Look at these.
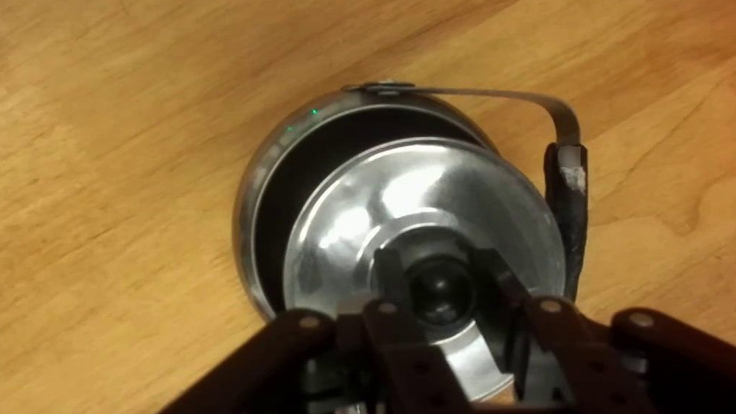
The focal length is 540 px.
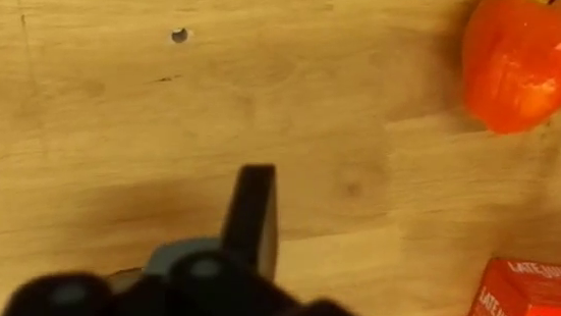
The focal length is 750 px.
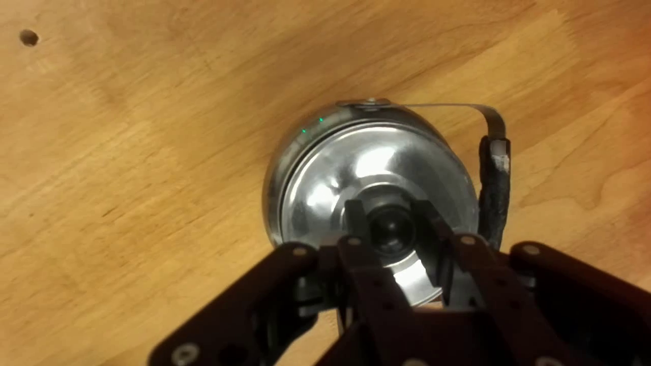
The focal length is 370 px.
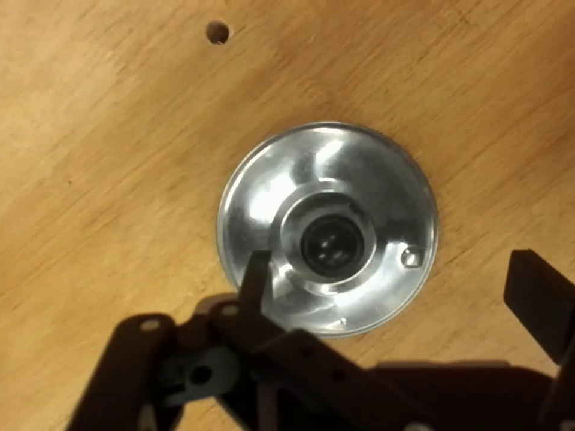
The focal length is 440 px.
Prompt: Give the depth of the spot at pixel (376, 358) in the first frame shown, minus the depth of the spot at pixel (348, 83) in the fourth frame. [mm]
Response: -82

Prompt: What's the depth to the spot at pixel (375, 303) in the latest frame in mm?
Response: 190

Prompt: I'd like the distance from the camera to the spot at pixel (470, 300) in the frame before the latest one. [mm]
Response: 108

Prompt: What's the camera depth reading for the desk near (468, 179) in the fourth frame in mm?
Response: 189

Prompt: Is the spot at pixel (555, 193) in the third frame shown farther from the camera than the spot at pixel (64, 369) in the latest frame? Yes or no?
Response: yes

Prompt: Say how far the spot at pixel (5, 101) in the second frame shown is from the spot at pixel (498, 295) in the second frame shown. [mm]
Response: 341

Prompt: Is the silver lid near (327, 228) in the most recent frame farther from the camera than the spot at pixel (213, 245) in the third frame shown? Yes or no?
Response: no

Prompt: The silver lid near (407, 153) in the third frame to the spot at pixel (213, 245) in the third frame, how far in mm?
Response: 156

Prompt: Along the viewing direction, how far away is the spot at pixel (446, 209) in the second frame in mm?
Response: 509

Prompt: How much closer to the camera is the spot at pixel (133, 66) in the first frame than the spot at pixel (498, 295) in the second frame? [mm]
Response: 279

